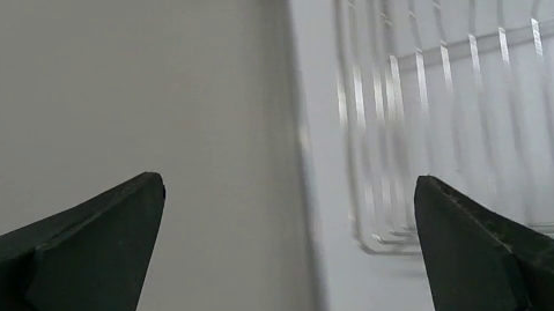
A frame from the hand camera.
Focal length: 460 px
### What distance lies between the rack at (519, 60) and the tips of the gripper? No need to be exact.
0.40m

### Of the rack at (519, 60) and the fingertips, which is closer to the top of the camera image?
the rack at (519, 60)

